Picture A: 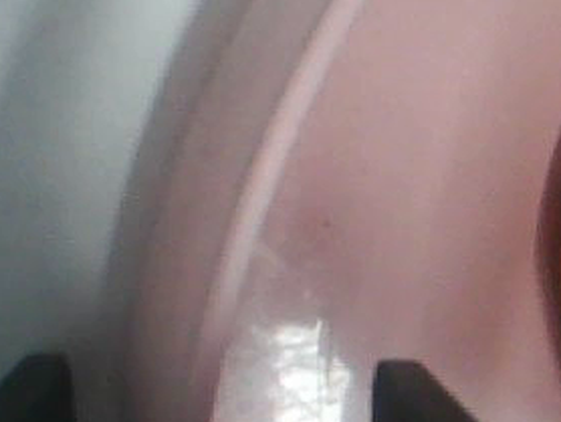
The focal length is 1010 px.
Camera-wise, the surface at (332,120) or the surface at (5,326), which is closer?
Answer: the surface at (5,326)
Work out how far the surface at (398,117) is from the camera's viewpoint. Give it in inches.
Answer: 5.8 in
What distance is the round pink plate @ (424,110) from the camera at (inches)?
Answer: 6.0 in
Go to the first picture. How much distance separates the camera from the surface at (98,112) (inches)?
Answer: 4.7 in
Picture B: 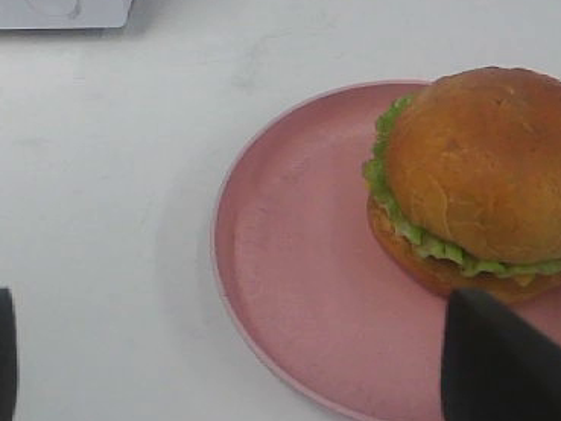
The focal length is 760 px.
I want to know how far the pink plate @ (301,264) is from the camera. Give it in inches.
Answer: 16.2 in
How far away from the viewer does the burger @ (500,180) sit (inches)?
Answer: 13.0 in
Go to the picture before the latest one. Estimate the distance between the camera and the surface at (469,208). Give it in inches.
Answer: 6.3 in
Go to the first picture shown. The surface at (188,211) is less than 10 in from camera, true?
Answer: yes
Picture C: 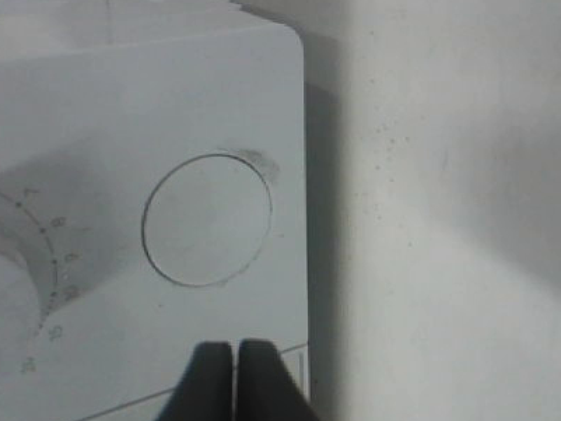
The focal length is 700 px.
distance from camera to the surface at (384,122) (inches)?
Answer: 7.1 in
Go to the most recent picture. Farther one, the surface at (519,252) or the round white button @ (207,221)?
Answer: the round white button @ (207,221)
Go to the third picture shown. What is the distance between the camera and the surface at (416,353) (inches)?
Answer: 7.4 in
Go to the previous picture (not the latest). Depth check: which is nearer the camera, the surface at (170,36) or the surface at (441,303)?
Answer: the surface at (441,303)
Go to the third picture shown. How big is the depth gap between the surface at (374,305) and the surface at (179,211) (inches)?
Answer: 1.3 in
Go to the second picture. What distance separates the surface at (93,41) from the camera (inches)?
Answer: 20.9 in
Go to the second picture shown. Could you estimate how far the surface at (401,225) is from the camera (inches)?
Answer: 14.2 in
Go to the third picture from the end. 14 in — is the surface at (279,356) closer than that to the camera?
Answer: yes
